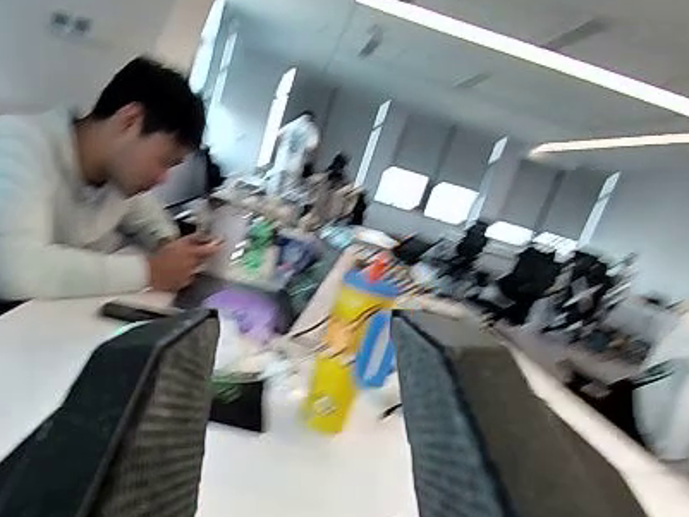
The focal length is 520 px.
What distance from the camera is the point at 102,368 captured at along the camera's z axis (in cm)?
6.6

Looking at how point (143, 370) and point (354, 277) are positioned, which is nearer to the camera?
point (143, 370)

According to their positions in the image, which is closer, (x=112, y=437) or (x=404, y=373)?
(x=112, y=437)

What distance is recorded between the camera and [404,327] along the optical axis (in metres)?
0.09

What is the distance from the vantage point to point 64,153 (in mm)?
1014

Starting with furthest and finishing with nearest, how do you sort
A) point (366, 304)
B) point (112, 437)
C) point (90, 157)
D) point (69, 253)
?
point (90, 157) > point (69, 253) > point (366, 304) > point (112, 437)

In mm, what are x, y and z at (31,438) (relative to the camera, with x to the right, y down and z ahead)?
(-36, 21, 56)

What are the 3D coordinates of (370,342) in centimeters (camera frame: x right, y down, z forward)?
(3.2, 10.7, 65.5)

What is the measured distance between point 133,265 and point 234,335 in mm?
301

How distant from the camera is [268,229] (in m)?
1.54

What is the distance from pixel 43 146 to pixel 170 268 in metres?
0.33

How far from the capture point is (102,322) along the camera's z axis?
80.2 centimetres

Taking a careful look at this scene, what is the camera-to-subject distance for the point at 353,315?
661 millimetres

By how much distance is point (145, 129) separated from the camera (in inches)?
40.45

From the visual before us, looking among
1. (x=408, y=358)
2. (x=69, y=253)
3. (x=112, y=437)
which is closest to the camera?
(x=112, y=437)

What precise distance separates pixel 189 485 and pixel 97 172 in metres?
1.13

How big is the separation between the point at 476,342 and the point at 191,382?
43 millimetres

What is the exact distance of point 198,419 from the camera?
8.1cm

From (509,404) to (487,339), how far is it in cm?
1.3

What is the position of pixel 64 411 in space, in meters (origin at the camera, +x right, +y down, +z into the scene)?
(-0.034, 0.018, 0.059)

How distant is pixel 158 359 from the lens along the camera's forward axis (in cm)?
6.8

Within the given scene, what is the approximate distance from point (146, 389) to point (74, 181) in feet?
3.71

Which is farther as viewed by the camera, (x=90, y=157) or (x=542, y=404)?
(x=90, y=157)
